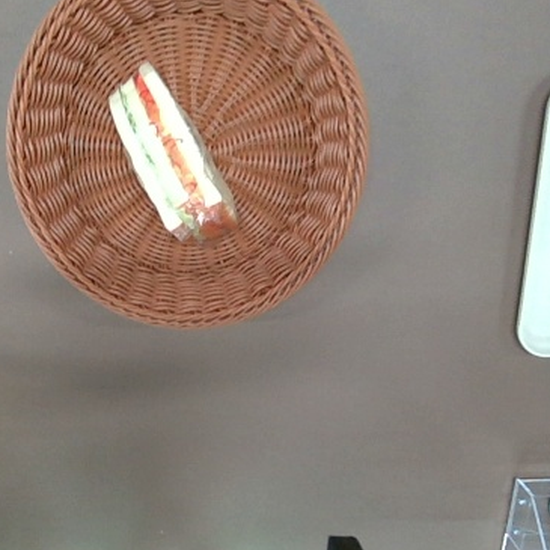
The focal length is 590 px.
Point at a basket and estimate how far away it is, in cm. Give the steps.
Location: (253, 62)
Edges: (8, 158), (366, 158)
Apparent span = 366 - 8 = 358 px
Actual span ≈ 29.1 cm
Depth = focal length · actual span / apparent span = 590 · 29.1 / 358 = 48.0 cm
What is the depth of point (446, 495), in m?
0.66
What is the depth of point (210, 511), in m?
0.67
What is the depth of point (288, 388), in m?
0.61
